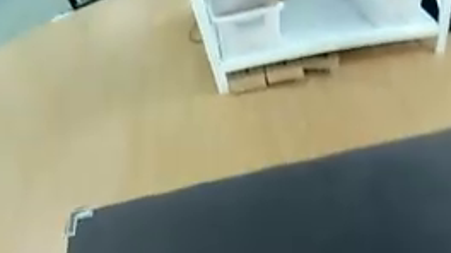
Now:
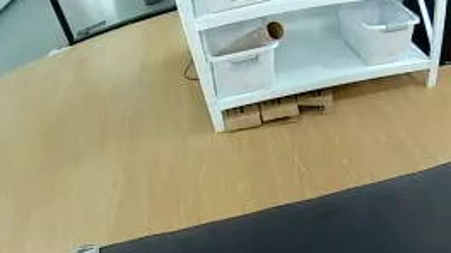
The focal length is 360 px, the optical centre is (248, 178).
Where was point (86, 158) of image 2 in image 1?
[89, 121]
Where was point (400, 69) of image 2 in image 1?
[409, 34]
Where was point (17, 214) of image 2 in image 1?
[21, 181]
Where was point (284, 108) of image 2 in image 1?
[290, 71]
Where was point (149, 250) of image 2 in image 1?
[145, 214]
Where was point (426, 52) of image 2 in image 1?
[435, 17]
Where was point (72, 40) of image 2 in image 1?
[75, 5]
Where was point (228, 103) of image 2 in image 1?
[232, 65]
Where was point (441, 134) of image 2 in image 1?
[449, 100]
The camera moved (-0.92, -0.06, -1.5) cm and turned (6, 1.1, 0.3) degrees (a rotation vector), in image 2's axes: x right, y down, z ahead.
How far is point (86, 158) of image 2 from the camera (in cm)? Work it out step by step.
Match in image 1: (89, 121)
Lens distortion: too large to triangulate
Depth ≈ 168.4 cm
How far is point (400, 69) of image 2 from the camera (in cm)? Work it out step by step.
Match in image 1: (409, 34)
Lens distortion: too large to triangulate
Depth ≈ 156.5 cm
